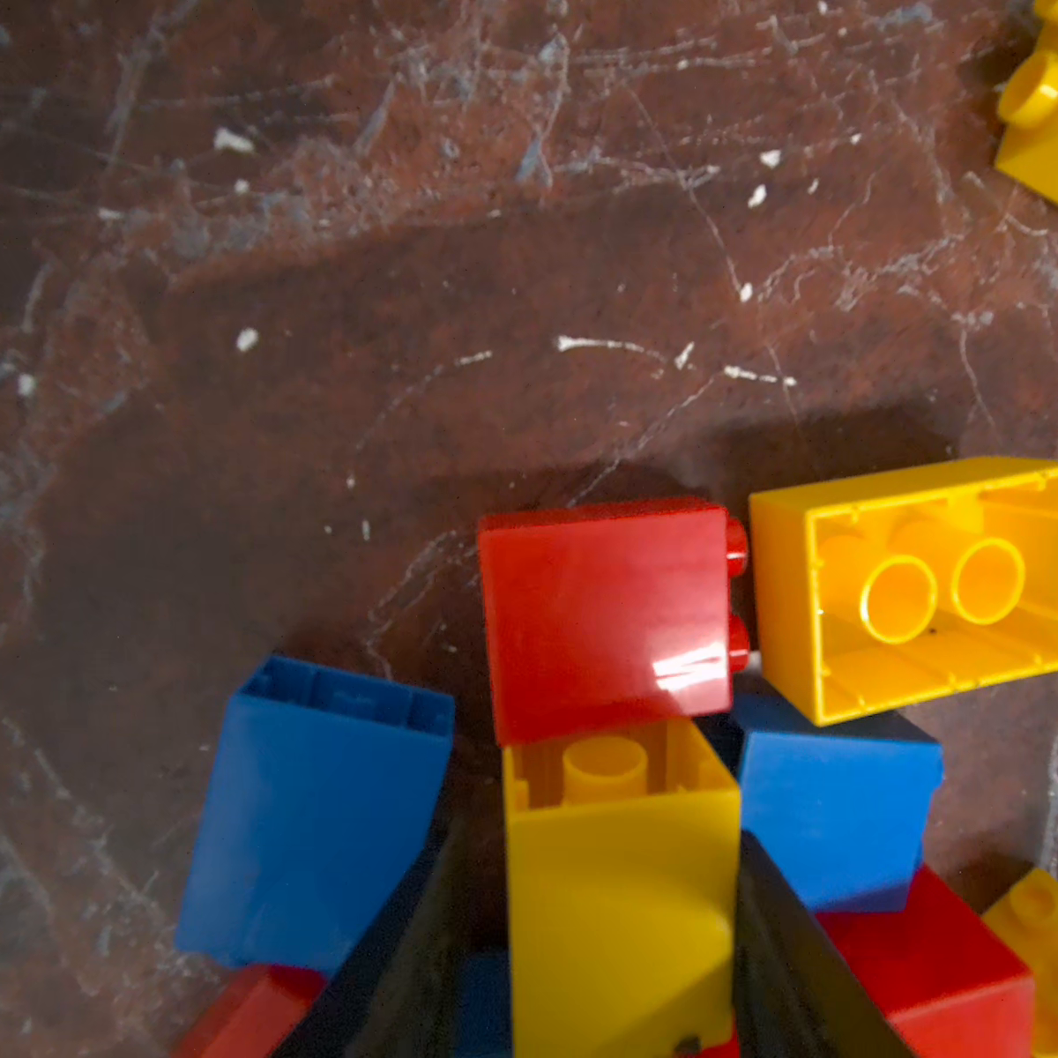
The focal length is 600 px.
1. Suppose the red lego @ <616, 637> and the yellow lego @ <916, 570> switched positions. On which side of the red lego @ <616, 637> would the yellow lego @ <916, 570> then be, left or right?
left
2. If a pointer moved straight across the picture from right to left, would it pass the red lego @ <616, 637> before the yellow lego @ <916, 570>?
no
